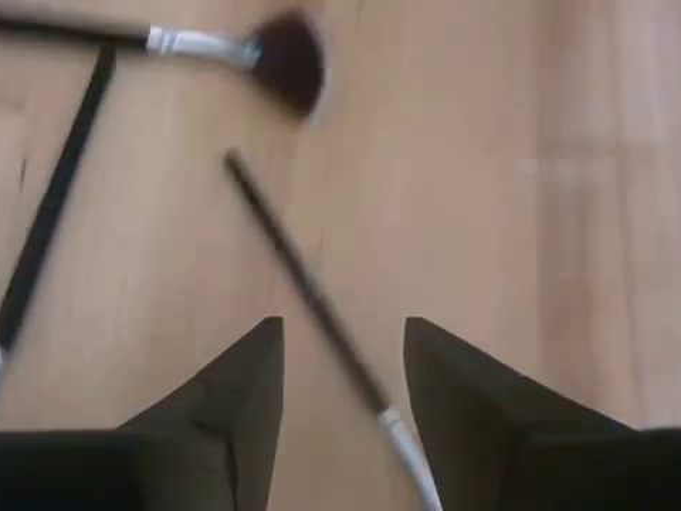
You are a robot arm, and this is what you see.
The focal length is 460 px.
- Depth reading at the fan-headed brush at x=239, y=50 in cm?
= 17.6
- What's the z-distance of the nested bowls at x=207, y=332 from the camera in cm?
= No nested bowls in this image.
- Which one is closer to the lens, the point at x=634, y=47 or the point at x=478, y=202, in this image?
= point at x=478, y=202
